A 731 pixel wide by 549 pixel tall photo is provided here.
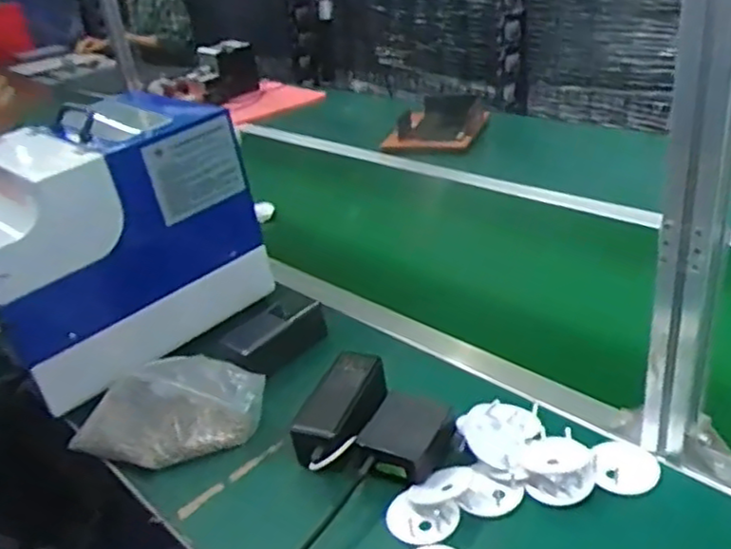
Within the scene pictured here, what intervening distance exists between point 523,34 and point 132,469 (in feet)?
7.144

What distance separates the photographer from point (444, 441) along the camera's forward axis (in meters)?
0.654

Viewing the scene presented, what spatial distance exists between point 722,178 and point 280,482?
457 millimetres

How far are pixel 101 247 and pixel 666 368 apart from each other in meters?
0.568

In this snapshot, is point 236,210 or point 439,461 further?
point 236,210

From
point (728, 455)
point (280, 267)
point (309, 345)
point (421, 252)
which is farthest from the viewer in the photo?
point (421, 252)

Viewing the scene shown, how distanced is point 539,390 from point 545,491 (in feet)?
1.579

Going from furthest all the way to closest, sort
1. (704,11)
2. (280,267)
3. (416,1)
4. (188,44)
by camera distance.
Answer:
(416,1), (188,44), (280,267), (704,11)

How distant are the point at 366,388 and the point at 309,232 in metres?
0.588

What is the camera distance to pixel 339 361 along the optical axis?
2.406 ft

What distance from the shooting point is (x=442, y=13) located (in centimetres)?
245.5

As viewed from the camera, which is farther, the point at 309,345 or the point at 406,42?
the point at 406,42

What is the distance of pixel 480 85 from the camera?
2.444 meters

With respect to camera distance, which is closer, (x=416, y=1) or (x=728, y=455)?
(x=728, y=455)

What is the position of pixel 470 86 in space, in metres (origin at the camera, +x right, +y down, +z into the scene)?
(0.371, -0.662, 2.446)

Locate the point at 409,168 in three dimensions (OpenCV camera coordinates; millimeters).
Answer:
(87, -209, 1370)

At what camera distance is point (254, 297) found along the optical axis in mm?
912

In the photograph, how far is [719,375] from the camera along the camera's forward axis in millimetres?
948

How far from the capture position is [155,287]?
79.8 centimetres

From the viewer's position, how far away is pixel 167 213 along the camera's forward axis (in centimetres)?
75.6

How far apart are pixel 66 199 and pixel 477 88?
1.984 meters

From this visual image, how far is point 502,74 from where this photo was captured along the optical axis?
2.471 meters

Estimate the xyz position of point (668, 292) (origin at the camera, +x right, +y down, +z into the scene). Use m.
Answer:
(0.244, 0.014, 0.556)
